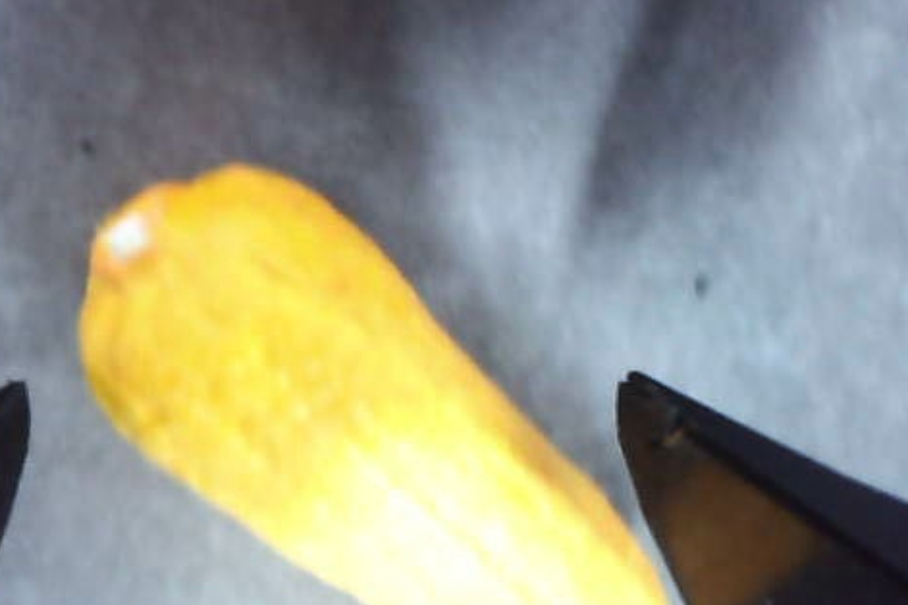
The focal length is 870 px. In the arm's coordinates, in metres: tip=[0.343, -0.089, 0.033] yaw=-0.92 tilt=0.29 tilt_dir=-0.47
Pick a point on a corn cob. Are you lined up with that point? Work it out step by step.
Corn cob: at (351, 478)
Going straight down, the gripper lands at: (326, 405)
Error right in the image ≈ -0.001 m
Error up in the image ≈ -0.003 m
Image right, in the arm's axes = (cos(yaw), sin(yaw)) = (cos(-0.92), sin(-0.92)) = (0.606, -0.796)
Image up, in the arm's axes = (-sin(yaw), cos(yaw)) = (0.796, 0.606)
Move = error right × image right + error up × image up = -0.001 × (0.606, -0.796) + (-0.003) × (0.796, 0.606) = (-0.003, -0.001) m
Target = tip + move = (0.343, -0.089) + (-0.003, -0.001) = (0.340, -0.090) m
Distance to move = √((-0.003)² + (-0.001)²) = 0.003 m
Lined up (within 0.02 m)? 0.003 < 0.02, so yes
